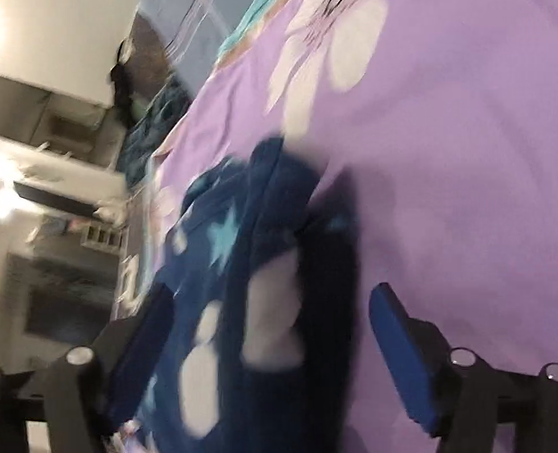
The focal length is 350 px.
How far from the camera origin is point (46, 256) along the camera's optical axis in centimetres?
399.8

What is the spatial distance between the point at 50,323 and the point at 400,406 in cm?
527.1

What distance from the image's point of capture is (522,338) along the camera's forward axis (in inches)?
3.07

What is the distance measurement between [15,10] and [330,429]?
1965mm

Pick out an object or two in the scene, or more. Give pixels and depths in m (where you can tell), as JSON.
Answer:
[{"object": "screen", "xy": [3, 103], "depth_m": 2.535}, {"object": "garment", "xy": [247, 348]}]

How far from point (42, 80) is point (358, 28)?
2209 millimetres

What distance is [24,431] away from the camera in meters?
0.05

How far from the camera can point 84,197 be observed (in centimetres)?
332.5

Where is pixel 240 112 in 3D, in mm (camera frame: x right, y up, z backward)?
(-75, 222, -661)

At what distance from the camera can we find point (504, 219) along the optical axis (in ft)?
0.30

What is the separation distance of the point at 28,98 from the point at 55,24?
2.47m

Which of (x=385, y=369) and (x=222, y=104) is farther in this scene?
(x=222, y=104)

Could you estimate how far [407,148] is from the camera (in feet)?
0.45

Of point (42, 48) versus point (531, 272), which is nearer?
point (531, 272)

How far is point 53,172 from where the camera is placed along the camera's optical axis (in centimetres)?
290.7

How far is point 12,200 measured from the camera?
340.3 cm

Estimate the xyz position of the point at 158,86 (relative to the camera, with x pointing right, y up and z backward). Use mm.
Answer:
(-501, 575, -1311)

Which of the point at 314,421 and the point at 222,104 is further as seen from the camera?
the point at 222,104
